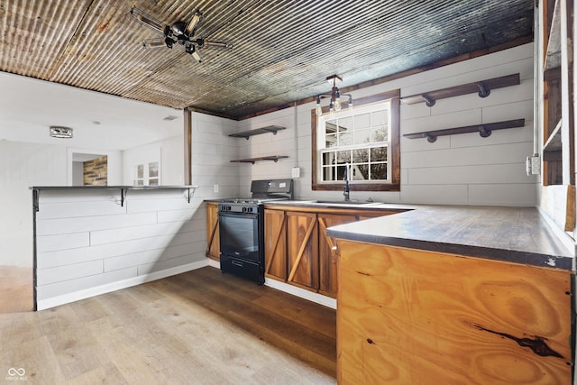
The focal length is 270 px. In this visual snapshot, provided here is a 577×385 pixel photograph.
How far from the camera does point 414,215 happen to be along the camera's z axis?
62.6 inches

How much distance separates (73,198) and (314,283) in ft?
8.60

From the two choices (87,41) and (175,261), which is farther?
(175,261)

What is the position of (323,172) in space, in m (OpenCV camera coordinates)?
(0.45, -0.26, 3.48)

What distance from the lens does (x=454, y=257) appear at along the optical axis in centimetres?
80

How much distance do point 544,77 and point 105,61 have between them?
3159 mm

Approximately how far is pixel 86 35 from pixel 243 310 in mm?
2605

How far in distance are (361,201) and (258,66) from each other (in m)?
1.76

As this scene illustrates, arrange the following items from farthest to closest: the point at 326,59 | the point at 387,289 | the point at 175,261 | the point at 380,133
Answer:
1. the point at 175,261
2. the point at 380,133
3. the point at 326,59
4. the point at 387,289

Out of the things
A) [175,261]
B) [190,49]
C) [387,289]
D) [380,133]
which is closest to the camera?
[387,289]

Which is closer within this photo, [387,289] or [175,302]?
[387,289]

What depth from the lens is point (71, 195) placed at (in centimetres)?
278

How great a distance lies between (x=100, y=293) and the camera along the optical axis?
293cm

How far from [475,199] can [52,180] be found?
25.0 feet

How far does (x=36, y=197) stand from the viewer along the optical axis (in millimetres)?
2570

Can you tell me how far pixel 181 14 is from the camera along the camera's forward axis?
1853mm

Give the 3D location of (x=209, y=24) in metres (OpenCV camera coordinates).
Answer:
(-0.58, -1.24, 1.99)

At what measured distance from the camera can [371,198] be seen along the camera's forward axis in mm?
2961

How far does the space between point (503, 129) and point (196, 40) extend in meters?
2.52

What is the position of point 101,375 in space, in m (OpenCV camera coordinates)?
(-1.14, 1.12, 1.64)

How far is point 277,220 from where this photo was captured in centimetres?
298

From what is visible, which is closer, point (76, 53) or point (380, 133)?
point (76, 53)

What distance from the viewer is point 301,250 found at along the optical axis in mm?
2717
